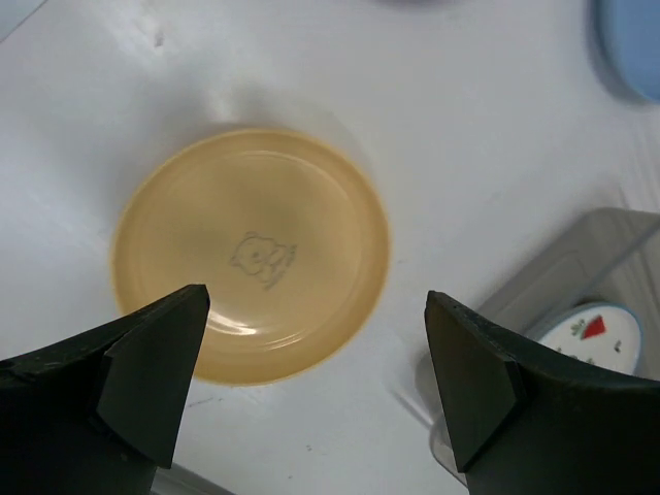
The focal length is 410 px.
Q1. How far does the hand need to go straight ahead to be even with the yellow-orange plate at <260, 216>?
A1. about 12.4 centimetres

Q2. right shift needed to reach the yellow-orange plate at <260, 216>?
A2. nope

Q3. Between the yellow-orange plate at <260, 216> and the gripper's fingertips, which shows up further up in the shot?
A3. the yellow-orange plate at <260, 216>

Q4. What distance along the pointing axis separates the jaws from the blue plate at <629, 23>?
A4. about 27.5 centimetres

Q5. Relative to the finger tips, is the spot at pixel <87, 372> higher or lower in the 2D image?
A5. lower

